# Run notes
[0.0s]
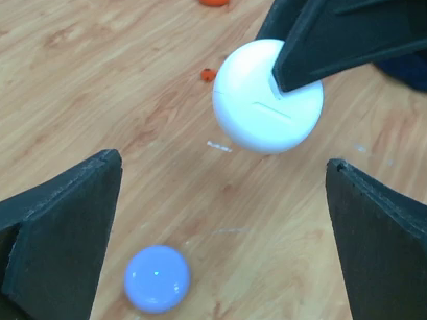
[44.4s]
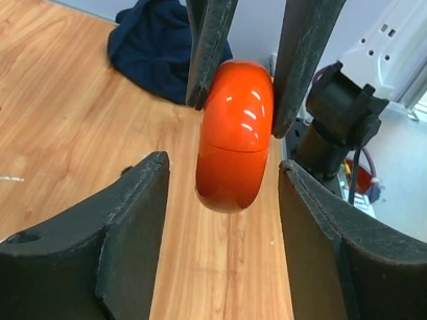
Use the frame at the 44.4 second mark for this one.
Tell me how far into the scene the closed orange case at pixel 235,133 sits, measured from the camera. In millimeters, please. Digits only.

108

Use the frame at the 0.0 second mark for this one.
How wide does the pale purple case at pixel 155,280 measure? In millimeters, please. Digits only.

49

